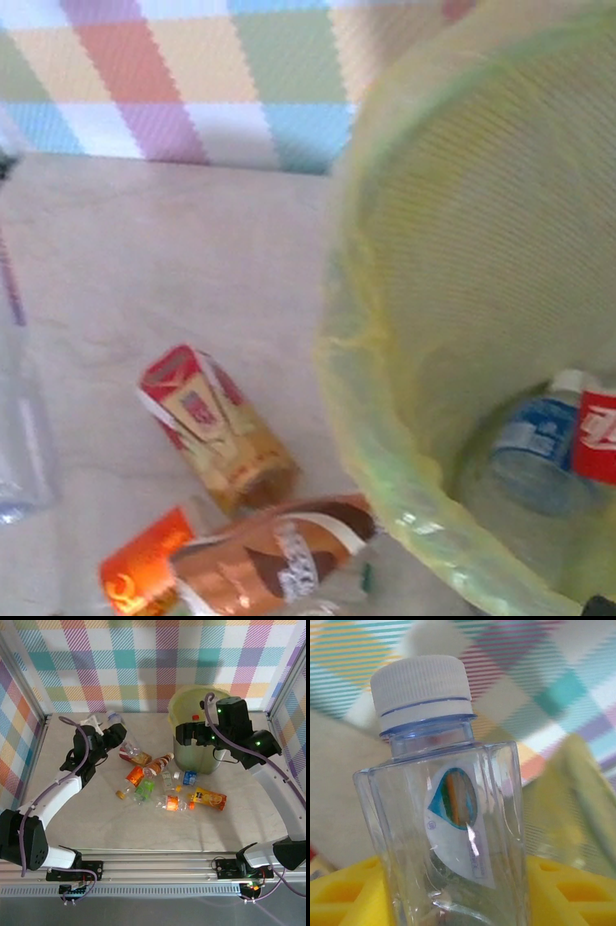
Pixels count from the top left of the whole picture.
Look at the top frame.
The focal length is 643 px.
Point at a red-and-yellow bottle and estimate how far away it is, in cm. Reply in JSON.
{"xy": [214, 426], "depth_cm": 46.3}
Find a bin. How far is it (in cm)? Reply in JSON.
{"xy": [385, 474], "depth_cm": 18.3}
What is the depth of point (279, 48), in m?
0.537
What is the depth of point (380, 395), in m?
0.201
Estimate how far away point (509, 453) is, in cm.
38.8
